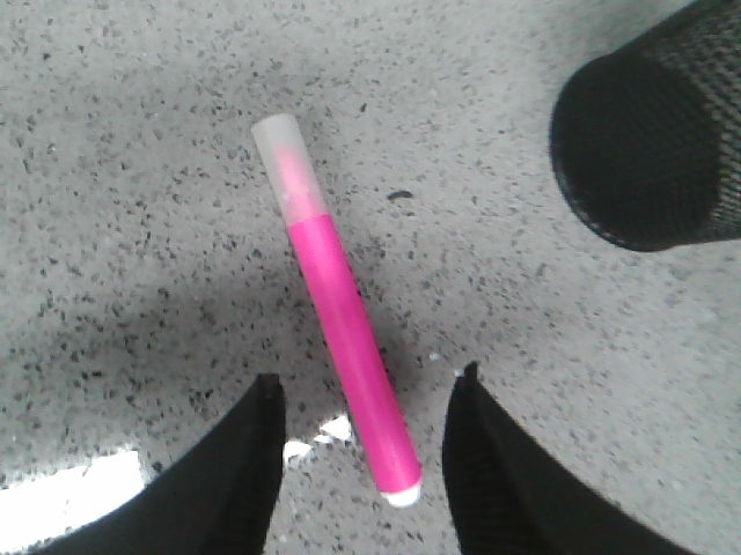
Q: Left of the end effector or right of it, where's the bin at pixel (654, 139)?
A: I'd say right.
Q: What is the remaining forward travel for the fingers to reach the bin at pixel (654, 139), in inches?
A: Roughly 3.3 inches.
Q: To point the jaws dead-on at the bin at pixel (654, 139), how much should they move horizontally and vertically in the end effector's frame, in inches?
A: It's 3.6 inches right and 1.7 inches up.
